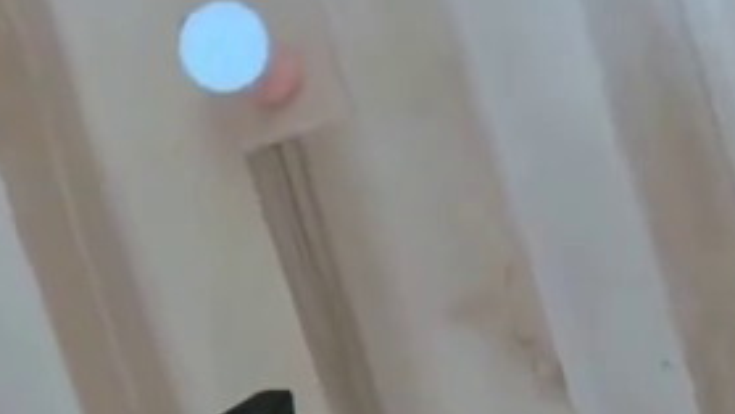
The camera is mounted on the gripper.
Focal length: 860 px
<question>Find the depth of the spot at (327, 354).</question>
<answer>approx. 12.6 inches</answer>
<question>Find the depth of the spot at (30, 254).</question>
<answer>approx. 13.1 inches</answer>
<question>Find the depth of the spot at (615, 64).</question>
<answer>approx. 12.0 inches</answer>
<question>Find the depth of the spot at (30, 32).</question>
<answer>approx. 13.1 inches</answer>
